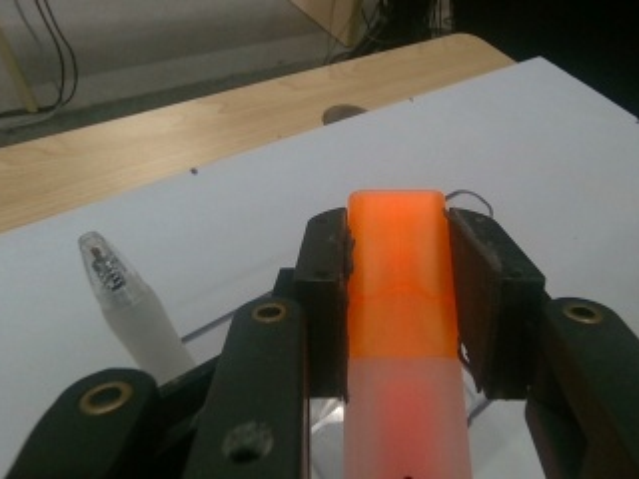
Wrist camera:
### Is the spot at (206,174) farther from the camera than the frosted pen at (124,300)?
Yes

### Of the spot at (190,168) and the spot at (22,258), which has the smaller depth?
The spot at (22,258)

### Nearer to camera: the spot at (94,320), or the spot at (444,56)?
The spot at (94,320)

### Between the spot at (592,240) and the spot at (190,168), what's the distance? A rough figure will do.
About 0.28 metres

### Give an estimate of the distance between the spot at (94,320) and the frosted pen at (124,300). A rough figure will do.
About 0.15 metres

